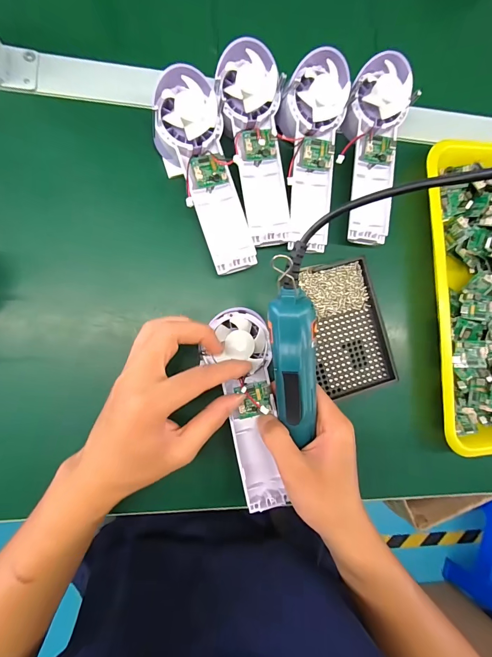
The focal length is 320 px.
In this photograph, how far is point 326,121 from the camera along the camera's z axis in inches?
12.63

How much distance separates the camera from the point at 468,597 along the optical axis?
1047mm

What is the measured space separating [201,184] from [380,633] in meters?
0.41

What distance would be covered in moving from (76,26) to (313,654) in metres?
1.16

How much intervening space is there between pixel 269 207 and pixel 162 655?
391mm

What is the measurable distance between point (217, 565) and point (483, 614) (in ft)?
4.01

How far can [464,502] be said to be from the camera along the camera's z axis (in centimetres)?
68.1

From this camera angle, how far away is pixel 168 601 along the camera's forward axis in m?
0.29

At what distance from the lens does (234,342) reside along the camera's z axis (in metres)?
0.28

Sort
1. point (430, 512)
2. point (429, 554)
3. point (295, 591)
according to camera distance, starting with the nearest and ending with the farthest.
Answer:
1. point (295, 591)
2. point (430, 512)
3. point (429, 554)

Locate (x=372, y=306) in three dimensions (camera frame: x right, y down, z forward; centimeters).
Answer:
(13.1, -2.3, 33.7)

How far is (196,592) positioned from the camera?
0.968 ft

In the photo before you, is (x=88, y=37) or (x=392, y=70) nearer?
(x=392, y=70)

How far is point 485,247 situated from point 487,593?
4.035ft

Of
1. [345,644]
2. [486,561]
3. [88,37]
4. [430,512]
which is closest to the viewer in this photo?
[345,644]

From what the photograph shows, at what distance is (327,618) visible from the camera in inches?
10.51

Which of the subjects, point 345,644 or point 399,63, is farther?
point 399,63

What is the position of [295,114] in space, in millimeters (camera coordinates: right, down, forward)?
(47, -205, 311)

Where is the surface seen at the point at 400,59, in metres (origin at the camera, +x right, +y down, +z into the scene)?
(0.148, -0.258, 0.312)

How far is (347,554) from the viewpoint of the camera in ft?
0.82

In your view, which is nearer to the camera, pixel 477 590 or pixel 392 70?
pixel 392 70

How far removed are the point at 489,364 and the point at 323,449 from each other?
0.22m

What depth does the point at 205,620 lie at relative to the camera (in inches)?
10.83
